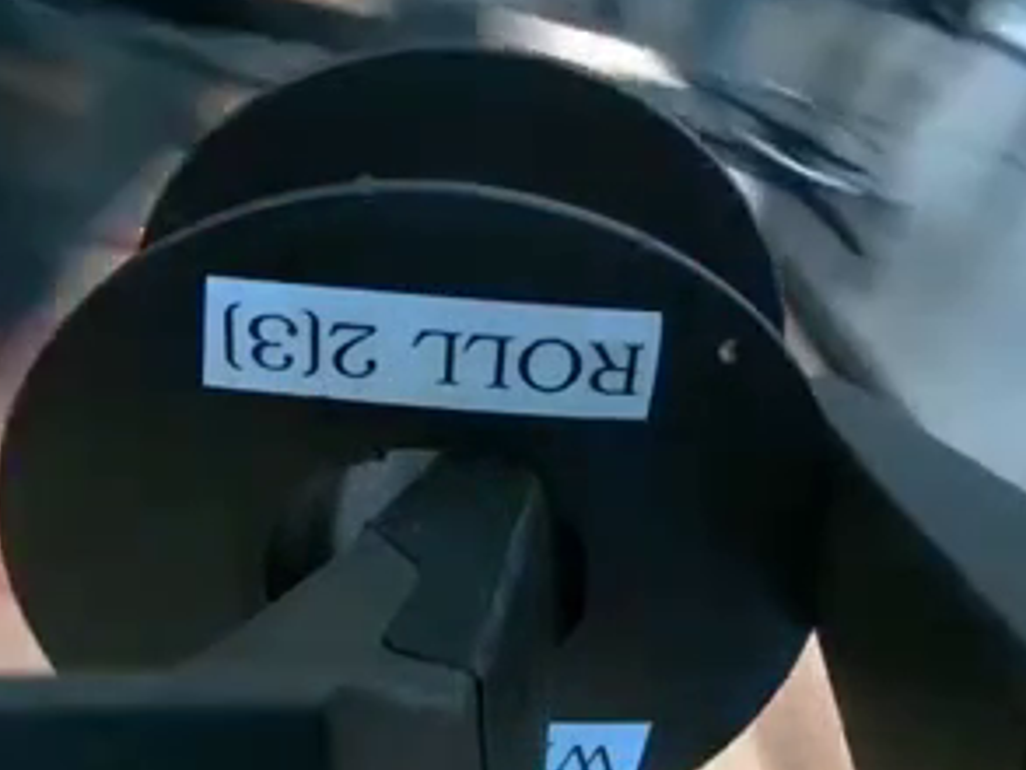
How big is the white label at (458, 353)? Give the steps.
Physical size: about 3.5 cm
Endpoints: (206, 333), (656, 370)
Apparent size = sqrt((656 - 206)^2 + (370 - 333)^2) = 452 px
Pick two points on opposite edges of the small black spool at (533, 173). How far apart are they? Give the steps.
Physical size: about 5.1 cm
Endpoints: (214, 133), (742, 200)
Apparent size = sqrt((742 - 214)^2 + (200 - 133)^2) = 532 px
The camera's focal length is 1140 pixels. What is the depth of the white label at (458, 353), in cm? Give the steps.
Depth = focal length * physical size / apparent size = 1140 * 3.5 / 452 = 8.8 cm
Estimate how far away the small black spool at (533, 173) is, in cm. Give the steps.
Depth = focal length * physical size / apparent size = 1140 * 5.1 / 532 = 10.9 cm
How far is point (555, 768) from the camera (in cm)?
10.2
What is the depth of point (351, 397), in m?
0.09
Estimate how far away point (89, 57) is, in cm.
21.3
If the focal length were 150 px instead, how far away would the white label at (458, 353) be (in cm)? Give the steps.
Depth = focal length * physical size / apparent size = 150 * 3.5 / 452 = 1.2 cm
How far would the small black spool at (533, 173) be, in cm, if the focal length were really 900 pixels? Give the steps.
Depth = focal length * physical size / apparent size = 900 * 5.1 / 532 = 8.6 cm
